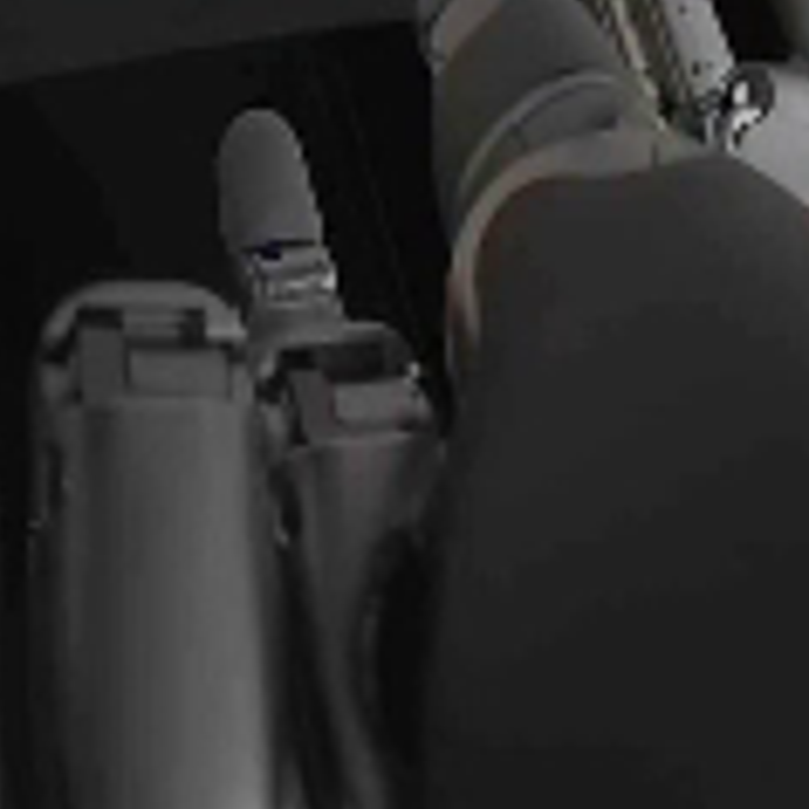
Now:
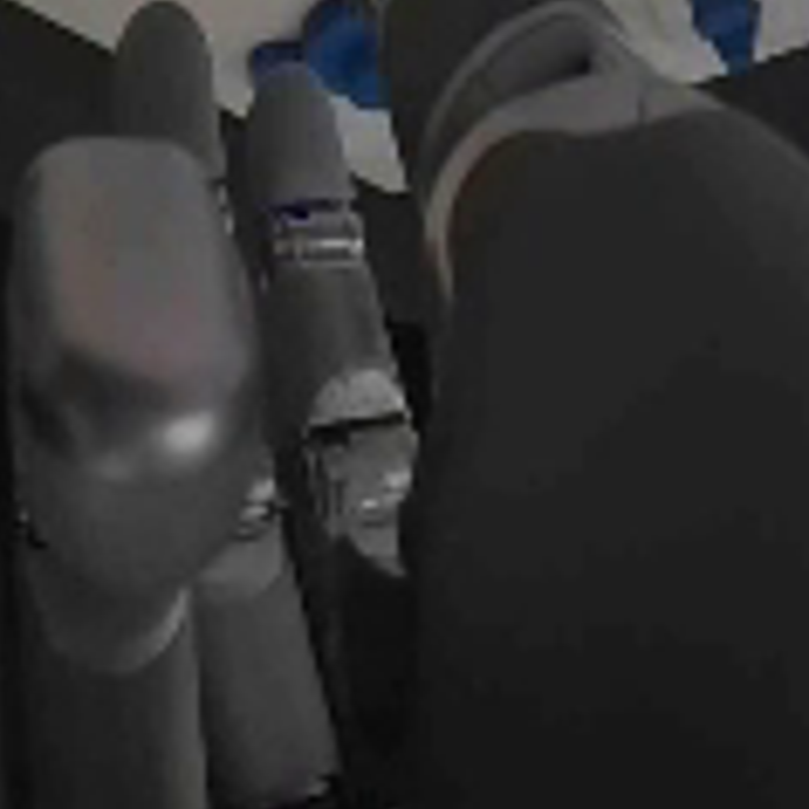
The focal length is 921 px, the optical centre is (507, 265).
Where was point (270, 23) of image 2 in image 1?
out of view
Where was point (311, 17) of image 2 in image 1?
out of view
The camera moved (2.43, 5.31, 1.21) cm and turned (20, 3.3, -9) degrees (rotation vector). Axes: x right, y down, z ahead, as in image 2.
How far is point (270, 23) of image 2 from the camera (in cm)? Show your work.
In image 1: out of view, so can't triangulate
Depth ≈ 28.6 cm
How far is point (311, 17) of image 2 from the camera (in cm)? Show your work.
In image 1: out of view, so can't triangulate
Depth ≈ 28.3 cm
